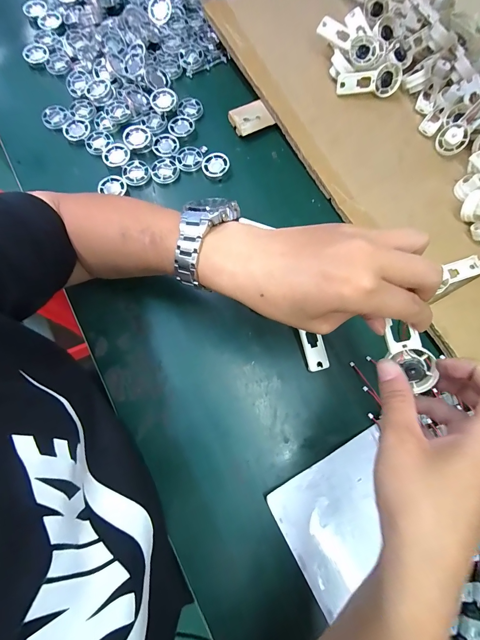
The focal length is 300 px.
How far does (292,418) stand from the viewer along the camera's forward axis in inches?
13.56

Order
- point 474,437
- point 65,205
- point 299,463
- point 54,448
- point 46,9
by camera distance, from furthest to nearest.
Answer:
point 46,9 > point 299,463 > point 65,205 > point 54,448 > point 474,437

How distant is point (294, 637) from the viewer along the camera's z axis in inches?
11.11

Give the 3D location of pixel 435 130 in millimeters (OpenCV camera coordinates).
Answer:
(296, -286, 450)

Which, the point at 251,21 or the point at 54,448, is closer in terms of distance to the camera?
the point at 54,448

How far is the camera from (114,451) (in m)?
0.29

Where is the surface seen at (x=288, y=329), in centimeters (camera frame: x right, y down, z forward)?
(6.0, 1.2, 36.9)

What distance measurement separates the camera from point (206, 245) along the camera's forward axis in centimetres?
22.6

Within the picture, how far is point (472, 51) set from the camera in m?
0.48

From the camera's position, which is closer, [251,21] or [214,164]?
[214,164]

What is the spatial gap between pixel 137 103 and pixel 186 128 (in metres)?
0.08

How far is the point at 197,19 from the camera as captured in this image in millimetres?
508

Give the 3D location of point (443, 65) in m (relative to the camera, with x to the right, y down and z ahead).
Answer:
(0.313, -0.392, 0.458)

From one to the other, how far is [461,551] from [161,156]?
514 mm

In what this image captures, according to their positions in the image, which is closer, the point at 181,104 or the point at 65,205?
the point at 65,205

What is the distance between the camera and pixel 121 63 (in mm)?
463

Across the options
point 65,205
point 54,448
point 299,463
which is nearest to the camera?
point 54,448

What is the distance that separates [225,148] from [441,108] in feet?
1.11

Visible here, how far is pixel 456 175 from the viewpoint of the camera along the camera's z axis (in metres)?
0.44

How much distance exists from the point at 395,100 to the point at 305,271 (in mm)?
452

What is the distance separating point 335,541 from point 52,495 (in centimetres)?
27.4

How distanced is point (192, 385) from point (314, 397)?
0.14 metres

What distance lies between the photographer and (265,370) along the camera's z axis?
14.16 inches
